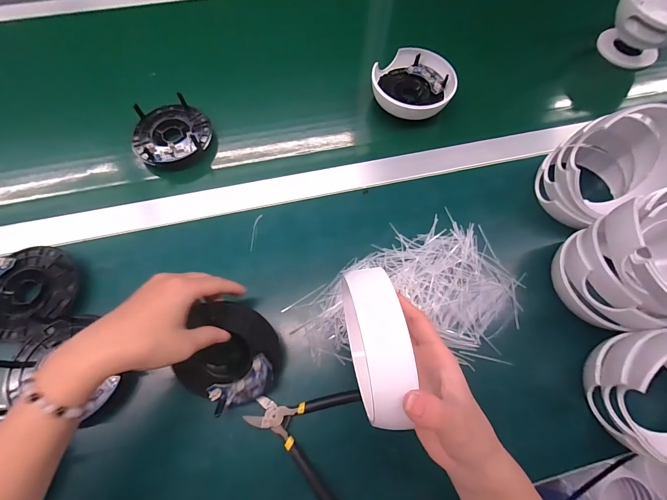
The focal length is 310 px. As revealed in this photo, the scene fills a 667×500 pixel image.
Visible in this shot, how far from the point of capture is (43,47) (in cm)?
78.3

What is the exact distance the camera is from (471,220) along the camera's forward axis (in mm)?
396

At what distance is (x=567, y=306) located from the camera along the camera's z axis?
1.153 ft

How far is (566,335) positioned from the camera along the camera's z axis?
344mm

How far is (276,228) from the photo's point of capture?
0.385 metres

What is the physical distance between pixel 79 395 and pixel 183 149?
30.9 centimetres

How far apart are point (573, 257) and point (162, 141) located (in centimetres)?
52.3

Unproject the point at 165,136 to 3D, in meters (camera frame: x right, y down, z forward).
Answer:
(-0.230, -0.155, 0.427)

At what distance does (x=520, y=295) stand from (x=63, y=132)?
1173mm

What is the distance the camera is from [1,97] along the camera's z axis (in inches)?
29.68

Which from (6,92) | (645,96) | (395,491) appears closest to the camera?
(395,491)

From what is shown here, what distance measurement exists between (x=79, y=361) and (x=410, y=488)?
296mm

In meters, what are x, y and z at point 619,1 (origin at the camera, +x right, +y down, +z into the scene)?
(0.449, -0.389, 0.489)

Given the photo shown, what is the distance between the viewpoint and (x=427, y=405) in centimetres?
17.3

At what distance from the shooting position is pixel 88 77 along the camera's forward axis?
0.877m

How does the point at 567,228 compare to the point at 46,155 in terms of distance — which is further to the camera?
the point at 46,155

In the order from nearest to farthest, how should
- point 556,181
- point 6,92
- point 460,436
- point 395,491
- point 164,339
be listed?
point 460,436
point 164,339
point 395,491
point 556,181
point 6,92

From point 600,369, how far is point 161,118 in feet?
1.951

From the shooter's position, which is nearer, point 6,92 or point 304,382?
point 304,382

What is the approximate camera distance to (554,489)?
43.7 cm

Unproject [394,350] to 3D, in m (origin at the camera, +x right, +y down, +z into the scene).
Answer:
(0.035, 0.058, 0.181)

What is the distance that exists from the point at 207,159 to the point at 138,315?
0.908ft
